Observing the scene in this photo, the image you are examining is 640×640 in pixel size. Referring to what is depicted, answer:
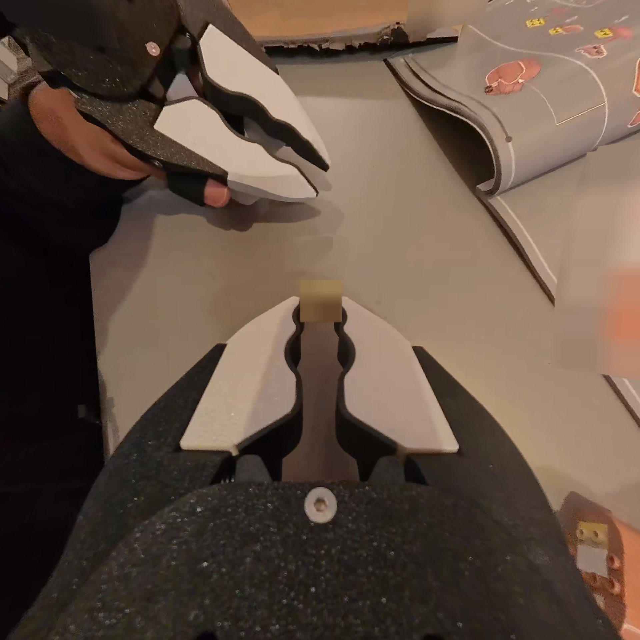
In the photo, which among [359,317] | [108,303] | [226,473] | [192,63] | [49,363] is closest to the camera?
[226,473]

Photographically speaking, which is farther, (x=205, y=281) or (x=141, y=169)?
(x=205, y=281)

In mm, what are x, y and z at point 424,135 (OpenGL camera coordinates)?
(79, 138, -201)

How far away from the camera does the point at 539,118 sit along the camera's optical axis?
14.4 cm

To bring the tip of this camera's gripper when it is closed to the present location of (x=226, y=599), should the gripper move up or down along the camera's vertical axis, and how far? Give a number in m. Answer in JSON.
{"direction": "down", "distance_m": 0.050}

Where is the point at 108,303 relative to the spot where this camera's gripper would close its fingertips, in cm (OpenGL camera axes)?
(-18.3, 0.5, -8.9)

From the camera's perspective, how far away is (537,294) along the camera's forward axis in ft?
0.523

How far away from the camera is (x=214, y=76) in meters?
0.146

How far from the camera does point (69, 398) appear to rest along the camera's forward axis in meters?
0.198

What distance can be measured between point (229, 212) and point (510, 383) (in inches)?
9.27

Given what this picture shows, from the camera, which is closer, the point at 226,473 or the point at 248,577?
the point at 248,577

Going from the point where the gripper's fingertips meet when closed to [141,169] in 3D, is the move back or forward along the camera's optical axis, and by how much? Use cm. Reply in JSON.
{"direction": "forward", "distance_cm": 2.4}

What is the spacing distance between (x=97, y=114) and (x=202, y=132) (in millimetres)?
47

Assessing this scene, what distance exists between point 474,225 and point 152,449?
0.669 feet

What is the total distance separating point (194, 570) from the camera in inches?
1.64

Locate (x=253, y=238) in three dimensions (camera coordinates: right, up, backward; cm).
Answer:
(-5.3, 6.5, -21.5)

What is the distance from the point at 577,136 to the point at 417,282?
0.111m

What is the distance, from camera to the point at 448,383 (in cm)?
8.1

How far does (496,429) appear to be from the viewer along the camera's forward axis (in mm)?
68

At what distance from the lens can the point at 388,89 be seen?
218 mm

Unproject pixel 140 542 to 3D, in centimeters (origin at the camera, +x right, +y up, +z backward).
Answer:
(-3.0, -3.7, -4.5)

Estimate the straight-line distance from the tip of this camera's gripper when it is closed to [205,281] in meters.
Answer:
0.118

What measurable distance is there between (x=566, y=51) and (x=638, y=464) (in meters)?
0.225

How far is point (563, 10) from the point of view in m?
0.183

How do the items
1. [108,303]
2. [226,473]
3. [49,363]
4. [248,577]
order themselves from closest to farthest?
[248,577] → [226,473] → [49,363] → [108,303]

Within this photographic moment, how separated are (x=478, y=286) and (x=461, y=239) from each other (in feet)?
0.112

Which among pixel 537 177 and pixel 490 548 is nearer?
pixel 490 548
